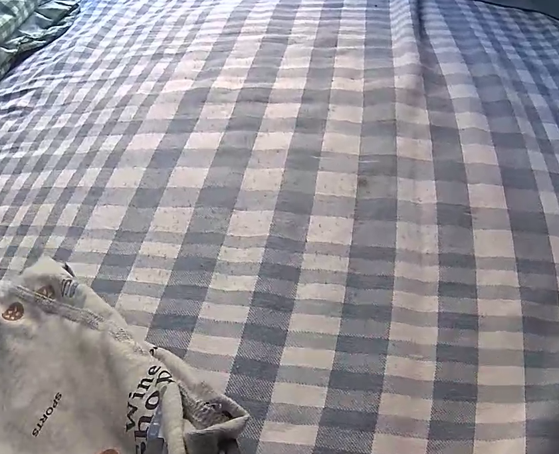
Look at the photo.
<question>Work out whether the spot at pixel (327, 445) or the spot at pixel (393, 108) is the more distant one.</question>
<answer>The farther one is the spot at pixel (393, 108).</answer>
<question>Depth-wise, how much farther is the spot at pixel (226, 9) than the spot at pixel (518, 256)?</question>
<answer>The spot at pixel (226, 9) is 348 mm farther back.</answer>
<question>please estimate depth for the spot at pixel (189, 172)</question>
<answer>432 mm.</answer>
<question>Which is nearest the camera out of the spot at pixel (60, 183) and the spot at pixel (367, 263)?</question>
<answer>The spot at pixel (367, 263) is the nearer one.</answer>
